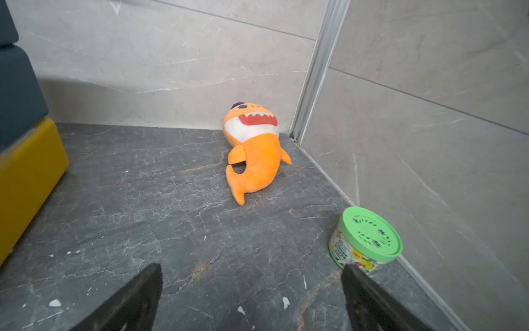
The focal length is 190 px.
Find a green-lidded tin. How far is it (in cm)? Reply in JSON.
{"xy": [366, 238], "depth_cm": 21.8}
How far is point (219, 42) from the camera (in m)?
0.401
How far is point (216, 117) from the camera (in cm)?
49.3
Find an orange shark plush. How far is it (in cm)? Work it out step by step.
Location: (255, 154)
Opposite edges: (227, 157), (279, 140)
Size in the image = √((279 - 227)² + (157 - 140)²) = 55 px
Real size ≈ 10.0 cm
Distance = focal length · real size / size in the image = 190 · 10.0 / 55 = 34.5 cm
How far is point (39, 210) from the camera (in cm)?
22.0
